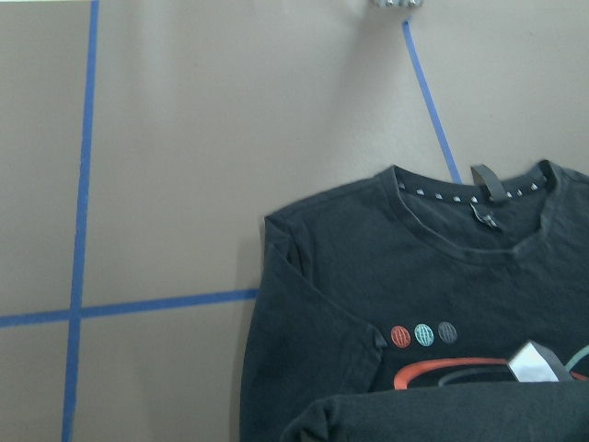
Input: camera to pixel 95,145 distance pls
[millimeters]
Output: 458 millimetres
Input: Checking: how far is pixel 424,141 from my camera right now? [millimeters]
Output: 500 millimetres
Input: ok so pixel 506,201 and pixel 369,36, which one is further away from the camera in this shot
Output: pixel 369,36
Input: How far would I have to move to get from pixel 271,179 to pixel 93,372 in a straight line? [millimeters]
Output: 248 millimetres
